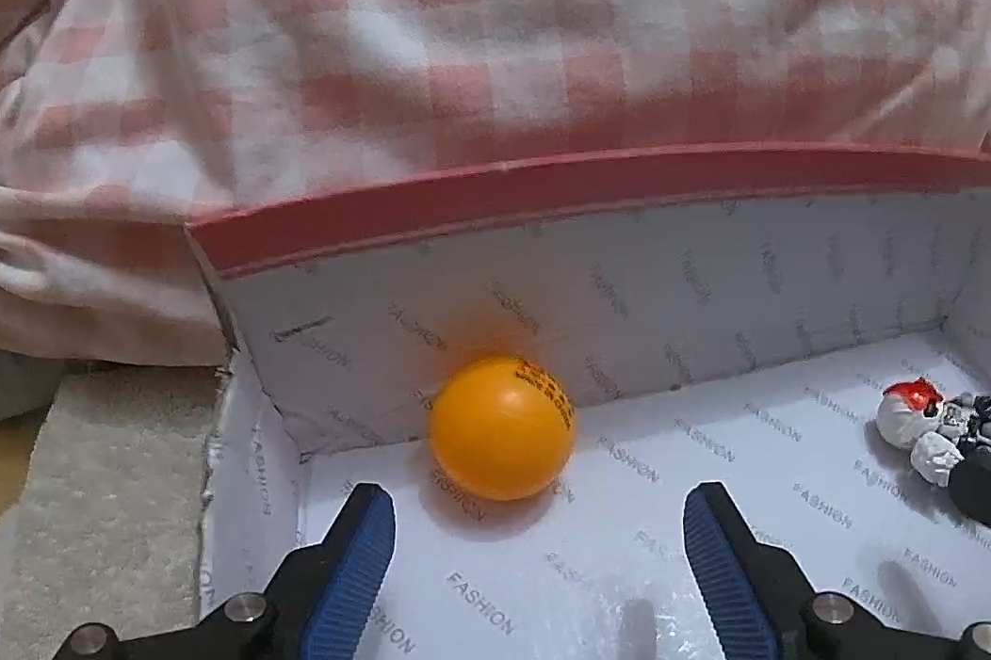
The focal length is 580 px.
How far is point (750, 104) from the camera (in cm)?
16.2
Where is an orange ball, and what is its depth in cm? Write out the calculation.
Pixel: (500, 423)
Endpoints: (451, 377), (553, 478)
Apparent span = √((553 − 451)² + (478 − 377)²) = 144 px
True span ≈ 3.8 cm
Depth = focal length × true span ÷ apparent span = 580 × 3.8 ÷ 144 = 15.3 cm
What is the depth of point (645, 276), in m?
0.16
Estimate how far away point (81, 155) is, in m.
0.14
